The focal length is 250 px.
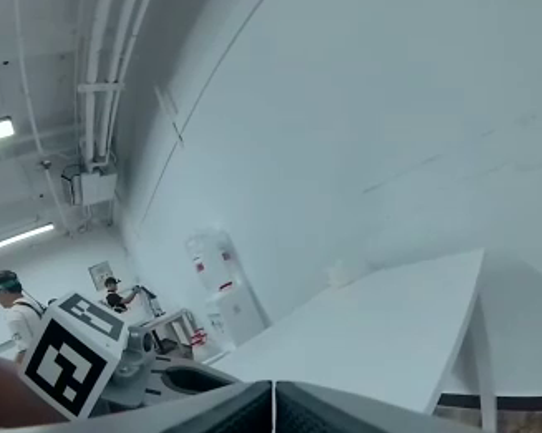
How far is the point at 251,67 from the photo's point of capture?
1.200 m

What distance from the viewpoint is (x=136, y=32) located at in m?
1.364

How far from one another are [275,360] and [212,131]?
4.588ft

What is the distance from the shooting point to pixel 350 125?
919 mm

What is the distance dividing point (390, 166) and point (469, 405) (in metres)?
1.049

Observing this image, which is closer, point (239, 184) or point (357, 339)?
point (357, 339)

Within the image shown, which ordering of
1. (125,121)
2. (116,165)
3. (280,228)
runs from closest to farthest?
(280,228) → (125,121) → (116,165)

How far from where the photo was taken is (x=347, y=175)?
3.210 feet

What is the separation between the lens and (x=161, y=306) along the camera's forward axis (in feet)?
11.867

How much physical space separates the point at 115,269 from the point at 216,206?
3.895 metres

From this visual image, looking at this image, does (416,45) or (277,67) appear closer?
(416,45)

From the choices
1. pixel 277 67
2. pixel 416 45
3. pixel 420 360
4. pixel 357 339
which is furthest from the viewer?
pixel 277 67

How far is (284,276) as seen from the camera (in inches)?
55.01

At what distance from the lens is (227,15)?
4.006 feet

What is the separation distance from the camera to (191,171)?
1.869m

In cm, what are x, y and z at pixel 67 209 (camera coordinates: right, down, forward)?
(-329.4, -18.8, 345.6)

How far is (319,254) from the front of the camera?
1177 mm

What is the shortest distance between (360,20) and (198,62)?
1104 millimetres

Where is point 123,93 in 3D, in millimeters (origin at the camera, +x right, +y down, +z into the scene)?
(-1719, -1472, 2615)

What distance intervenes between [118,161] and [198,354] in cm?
297.3

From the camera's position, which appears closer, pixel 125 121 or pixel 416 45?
pixel 416 45

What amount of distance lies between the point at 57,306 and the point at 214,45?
1.627 metres

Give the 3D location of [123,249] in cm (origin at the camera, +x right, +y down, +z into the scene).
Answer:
(-294.5, 60.5, 457.2)
